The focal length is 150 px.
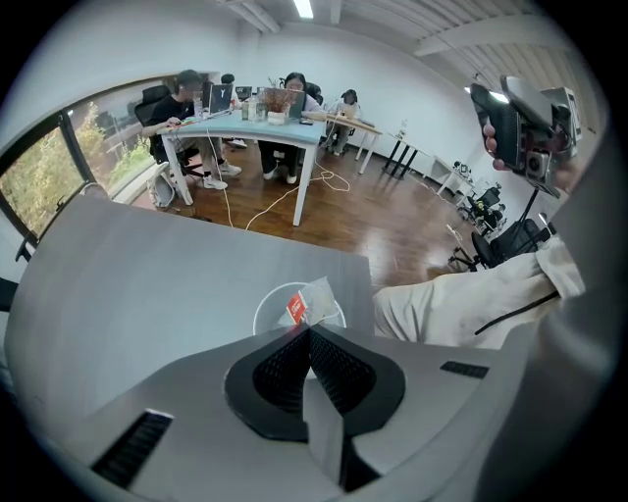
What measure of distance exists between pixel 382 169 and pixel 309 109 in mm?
2213

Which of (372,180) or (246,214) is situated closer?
(246,214)

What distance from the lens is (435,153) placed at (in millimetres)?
2793

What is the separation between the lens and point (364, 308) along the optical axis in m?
0.205

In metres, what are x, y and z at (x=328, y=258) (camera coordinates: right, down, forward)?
(0.027, 0.019, 0.245)

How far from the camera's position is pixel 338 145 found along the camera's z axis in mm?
2443

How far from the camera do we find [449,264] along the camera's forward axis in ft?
4.806

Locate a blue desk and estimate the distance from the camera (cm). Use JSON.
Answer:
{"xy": [257, 128], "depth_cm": 65.2}

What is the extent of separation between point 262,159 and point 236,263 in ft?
5.116

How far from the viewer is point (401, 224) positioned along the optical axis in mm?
1658

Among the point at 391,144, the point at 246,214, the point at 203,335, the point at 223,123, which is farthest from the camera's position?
the point at 391,144

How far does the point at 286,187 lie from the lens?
1.562m

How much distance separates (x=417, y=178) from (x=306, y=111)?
135.67 inches

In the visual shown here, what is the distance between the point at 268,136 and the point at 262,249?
787 mm

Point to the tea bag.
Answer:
[314,302]

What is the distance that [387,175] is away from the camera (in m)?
2.517

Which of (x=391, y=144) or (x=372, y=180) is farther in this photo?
(x=391, y=144)

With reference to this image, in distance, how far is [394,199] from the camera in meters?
2.000

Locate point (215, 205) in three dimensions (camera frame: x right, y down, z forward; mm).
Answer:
(-894, -388, 1208)
